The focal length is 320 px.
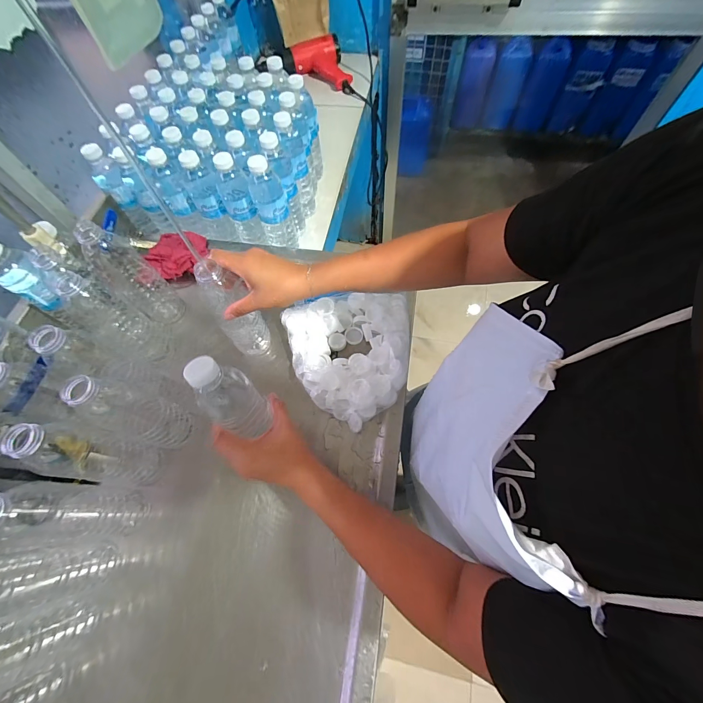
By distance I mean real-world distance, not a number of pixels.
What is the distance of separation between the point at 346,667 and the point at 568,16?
4.947 feet

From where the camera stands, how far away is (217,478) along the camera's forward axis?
1.571 ft

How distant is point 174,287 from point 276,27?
0.996m

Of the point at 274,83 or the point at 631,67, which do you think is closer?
the point at 274,83

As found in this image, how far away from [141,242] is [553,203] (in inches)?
29.62

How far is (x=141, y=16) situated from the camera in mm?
666

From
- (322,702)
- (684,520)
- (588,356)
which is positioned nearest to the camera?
(684,520)

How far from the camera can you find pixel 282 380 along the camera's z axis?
1.790ft

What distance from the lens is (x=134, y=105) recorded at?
2.139 feet

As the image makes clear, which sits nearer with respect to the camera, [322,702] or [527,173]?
[322,702]

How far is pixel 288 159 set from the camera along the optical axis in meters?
0.611

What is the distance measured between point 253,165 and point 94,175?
0.347 m

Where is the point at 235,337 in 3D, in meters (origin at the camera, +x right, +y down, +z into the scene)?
(-0.194, -0.023, 0.534)

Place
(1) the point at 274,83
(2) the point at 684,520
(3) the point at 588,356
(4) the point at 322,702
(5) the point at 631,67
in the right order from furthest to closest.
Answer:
(5) the point at 631,67 > (1) the point at 274,83 > (4) the point at 322,702 > (3) the point at 588,356 > (2) the point at 684,520

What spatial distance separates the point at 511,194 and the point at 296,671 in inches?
93.72

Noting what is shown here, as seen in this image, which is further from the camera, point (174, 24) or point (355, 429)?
point (174, 24)

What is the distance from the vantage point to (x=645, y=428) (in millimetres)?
172

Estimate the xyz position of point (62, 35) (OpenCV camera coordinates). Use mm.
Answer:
(-489, -534, 537)

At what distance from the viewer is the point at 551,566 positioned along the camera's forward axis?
181 millimetres

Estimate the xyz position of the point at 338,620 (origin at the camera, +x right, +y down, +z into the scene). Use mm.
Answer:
(-16, 334, 395)

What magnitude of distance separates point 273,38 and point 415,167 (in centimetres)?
120.0

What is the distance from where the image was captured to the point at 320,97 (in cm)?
95.2

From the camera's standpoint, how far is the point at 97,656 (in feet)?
1.365
